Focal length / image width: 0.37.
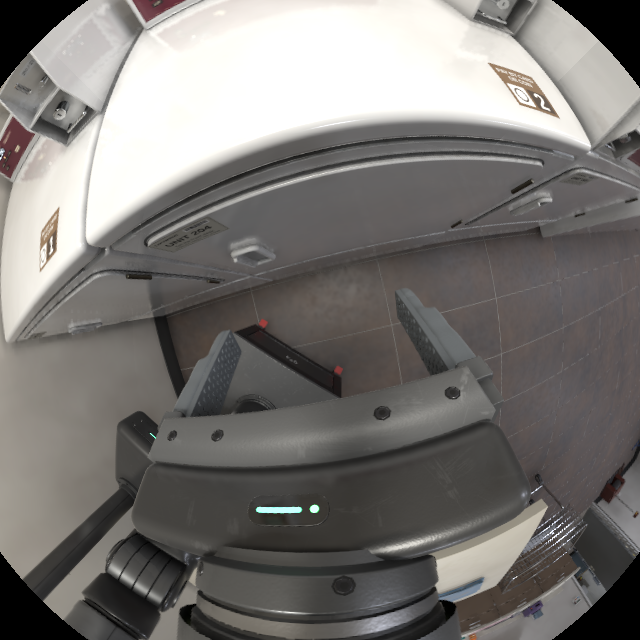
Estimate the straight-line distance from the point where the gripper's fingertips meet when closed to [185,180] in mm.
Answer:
166

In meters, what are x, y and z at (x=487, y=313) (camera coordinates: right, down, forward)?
(0.856, -0.033, 1.010)

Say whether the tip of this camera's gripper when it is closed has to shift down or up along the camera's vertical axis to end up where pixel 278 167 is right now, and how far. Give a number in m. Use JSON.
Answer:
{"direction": "up", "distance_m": 0.145}

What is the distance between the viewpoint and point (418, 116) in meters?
0.13

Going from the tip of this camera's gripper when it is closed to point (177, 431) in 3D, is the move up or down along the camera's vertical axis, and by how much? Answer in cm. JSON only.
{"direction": "down", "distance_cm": 3.8}

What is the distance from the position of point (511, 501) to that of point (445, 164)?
302mm

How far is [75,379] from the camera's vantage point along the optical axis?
51.6 centimetres

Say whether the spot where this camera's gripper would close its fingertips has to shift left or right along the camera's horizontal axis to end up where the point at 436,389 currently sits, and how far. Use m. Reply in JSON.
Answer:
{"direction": "right", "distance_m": 0.038}

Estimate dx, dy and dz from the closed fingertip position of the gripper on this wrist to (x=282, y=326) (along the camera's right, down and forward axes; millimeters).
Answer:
(-170, 28, 946)

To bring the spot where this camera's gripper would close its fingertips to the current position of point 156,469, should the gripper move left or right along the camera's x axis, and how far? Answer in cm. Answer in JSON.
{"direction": "left", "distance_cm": 4.8}

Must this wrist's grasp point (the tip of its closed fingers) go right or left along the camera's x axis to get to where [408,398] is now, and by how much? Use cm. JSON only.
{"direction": "right", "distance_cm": 2.9}

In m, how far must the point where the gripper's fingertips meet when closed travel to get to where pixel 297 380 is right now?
0.69

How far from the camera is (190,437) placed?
0.212 feet

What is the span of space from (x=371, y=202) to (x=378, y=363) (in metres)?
0.88

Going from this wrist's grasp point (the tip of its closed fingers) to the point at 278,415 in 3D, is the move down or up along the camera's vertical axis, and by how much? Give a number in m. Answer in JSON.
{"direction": "down", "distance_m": 0.027}

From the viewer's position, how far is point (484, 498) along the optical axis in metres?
0.03

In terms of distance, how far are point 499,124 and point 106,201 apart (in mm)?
407

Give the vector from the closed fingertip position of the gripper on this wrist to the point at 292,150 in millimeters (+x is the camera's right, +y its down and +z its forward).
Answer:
(-18, -145, 10)

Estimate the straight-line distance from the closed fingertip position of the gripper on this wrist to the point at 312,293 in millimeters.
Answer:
927

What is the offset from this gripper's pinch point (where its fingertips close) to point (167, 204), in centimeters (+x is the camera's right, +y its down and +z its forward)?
(-14.5, -11.6, 2.7)
